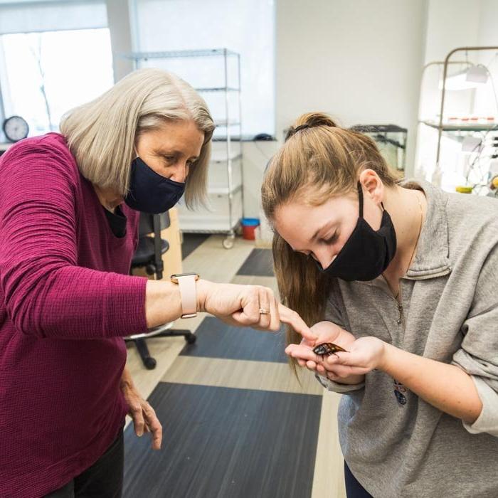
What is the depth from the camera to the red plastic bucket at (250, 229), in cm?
507.4
